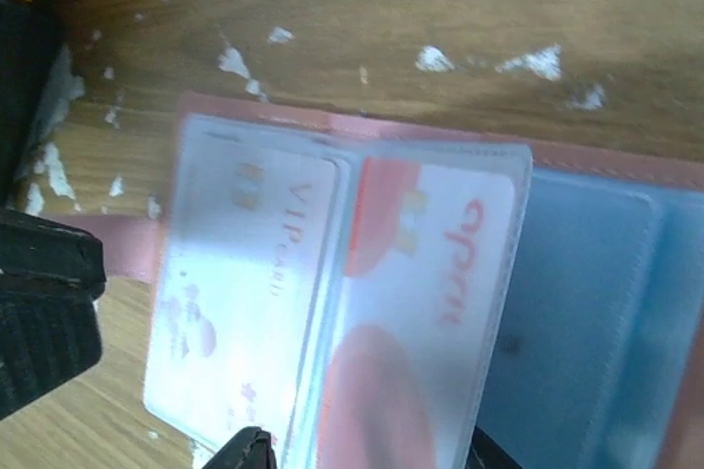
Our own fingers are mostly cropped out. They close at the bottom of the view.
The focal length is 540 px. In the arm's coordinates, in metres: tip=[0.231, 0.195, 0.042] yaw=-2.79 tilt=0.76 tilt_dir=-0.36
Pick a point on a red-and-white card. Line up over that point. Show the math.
Red-and-white card: pixel (399, 352)
Where the gripper would land: (377, 447)
Offset right in the picture ≈ 0.004 m
Offset up in the picture ≈ 0.018 m
Picture right, in the arm's axes = (cos(yaw), sin(yaw)) = (cos(-2.79), sin(-2.79)) = (-0.939, -0.344)
Picture up, in the arm's axes = (-sin(yaw), cos(yaw)) = (0.344, -0.939)
Move = offset right · picture right + offset up · picture up = 0.004 · (-0.939, -0.344) + 0.018 · (0.344, -0.939) = (0.002, -0.018) m
Target = tip + move = (0.231, 0.195) + (0.002, -0.018) = (0.233, 0.177) m
Distance to move = √(0.002² + (-0.018)²) = 0.018 m
Lined up to begin with (within 0.02 m)? 0.018 < 0.02, so yes
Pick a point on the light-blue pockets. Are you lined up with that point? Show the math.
Light-blue pockets: pixel (578, 336)
Where the gripper would land: (377, 447)
Offset right in the picture ≈ 0.030 m
Offset up in the picture ≈ 0.020 m
Picture right, in the arm's axes = (cos(yaw), sin(yaw)) = (cos(-2.79), sin(-2.79)) = (-0.939, -0.344)
Picture up, in the arm's axes = (-sin(yaw), cos(yaw)) = (0.344, -0.939)
Move = offset right · picture right + offset up · picture up = 0.030 · (-0.939, -0.344) + 0.020 · (0.344, -0.939) = (-0.021, -0.029) m
Target = tip + move = (0.231, 0.195) + (-0.021, -0.029) = (0.210, 0.166) m
Distance to move = √((-0.021)² + (-0.029)²) = 0.036 m
Lined up (within 0.02 m)? 0.036 ≥ 0.02, so no
